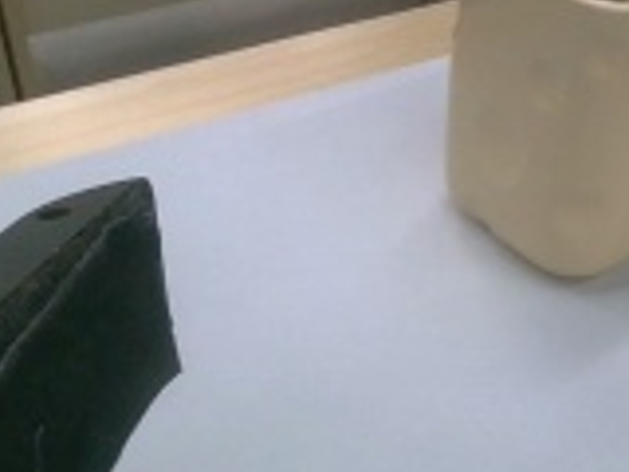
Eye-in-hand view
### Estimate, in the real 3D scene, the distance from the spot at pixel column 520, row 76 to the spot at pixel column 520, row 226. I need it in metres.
roughly 0.058 m

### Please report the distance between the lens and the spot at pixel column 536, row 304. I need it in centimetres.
Roughly 29.1 cm.

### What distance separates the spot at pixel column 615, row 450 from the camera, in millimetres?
About 241 mm.

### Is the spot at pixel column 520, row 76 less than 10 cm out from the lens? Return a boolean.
False

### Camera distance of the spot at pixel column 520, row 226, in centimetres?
Its depth is about 29.6 cm.

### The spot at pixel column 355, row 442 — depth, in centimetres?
Depth: 25.1 cm.

